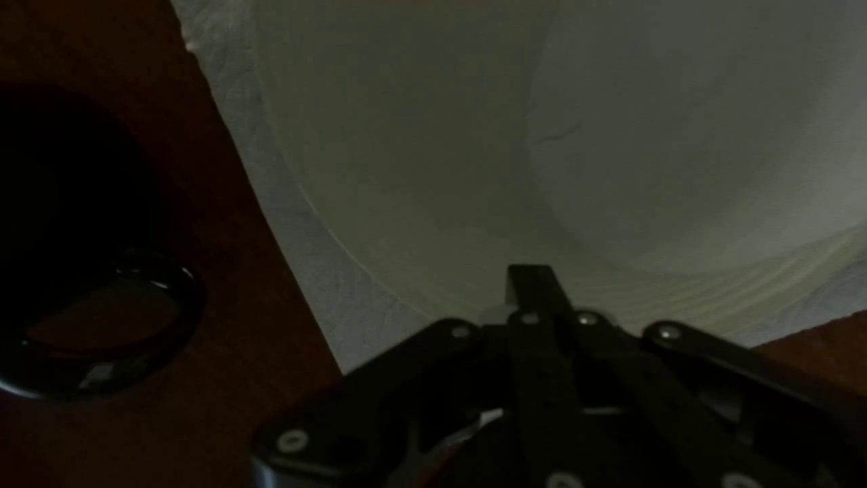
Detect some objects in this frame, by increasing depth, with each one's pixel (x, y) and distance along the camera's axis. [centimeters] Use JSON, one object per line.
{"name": "black mug", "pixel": [79, 208], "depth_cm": 16.7}
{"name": "white bowl", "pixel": [445, 146], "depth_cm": 18.2}
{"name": "white paper towel", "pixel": [357, 318], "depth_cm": 21.0}

